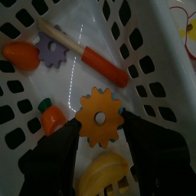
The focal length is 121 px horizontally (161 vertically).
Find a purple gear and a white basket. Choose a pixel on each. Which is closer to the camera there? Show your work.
Purple gear: pixel (52, 53), depth ~ 20.6 cm
White basket: pixel (164, 93), depth ~ 14.1 cm
Comparison: 14.1 < 20.6
Closer: white basket
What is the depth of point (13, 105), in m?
0.166
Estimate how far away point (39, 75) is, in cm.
21.6
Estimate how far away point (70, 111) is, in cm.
22.1
